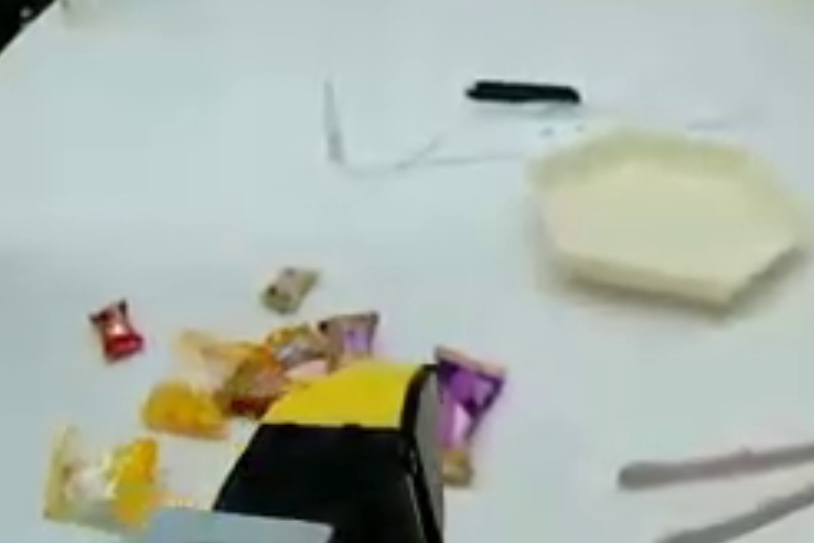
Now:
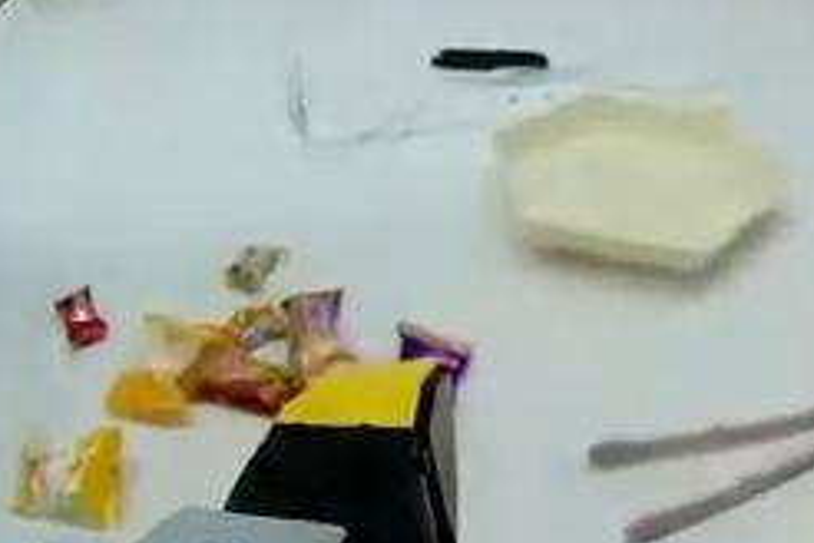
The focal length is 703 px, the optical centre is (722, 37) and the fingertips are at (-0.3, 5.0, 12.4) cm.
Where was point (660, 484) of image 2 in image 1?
[687, 506]
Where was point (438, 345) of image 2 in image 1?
[472, 369]
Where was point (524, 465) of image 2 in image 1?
[554, 485]
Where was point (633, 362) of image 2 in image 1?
[663, 389]
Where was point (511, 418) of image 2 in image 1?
[543, 441]
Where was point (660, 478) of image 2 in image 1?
[687, 499]
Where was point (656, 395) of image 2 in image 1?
[685, 422]
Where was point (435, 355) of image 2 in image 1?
[465, 376]
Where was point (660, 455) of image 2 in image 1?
[687, 477]
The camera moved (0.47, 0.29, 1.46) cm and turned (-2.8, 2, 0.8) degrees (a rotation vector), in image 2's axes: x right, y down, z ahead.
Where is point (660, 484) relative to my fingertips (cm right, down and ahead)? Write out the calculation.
Same point in image 1: (687, 506)
Lens distortion: too large to triangulate
Depth ≈ 27.8 cm
Right of the camera ≈ -2.8 cm
Down from the camera ≈ 20.8 cm
Offset = (right, down, depth) - fingertips = (-2.8, 20.8, 27.8) - (-0.3, 5.0, 12.4) = (-2.5, 15.8, 15.4) cm
Between the fingers? no
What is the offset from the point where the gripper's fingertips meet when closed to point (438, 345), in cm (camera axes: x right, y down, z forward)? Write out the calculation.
Same point in image 1: (472, 369)
Lens distortion: too large to triangulate
Depth ≈ 32.1 cm
Right of the camera ≈ -14.8 cm
Down from the camera ≈ 16.2 cm
Offset = (right, down, depth) - fingertips = (-14.8, 16.2, 32.1) - (-0.3, 5.0, 12.4) = (-14.5, 11.2, 19.7) cm
Between the fingers? no
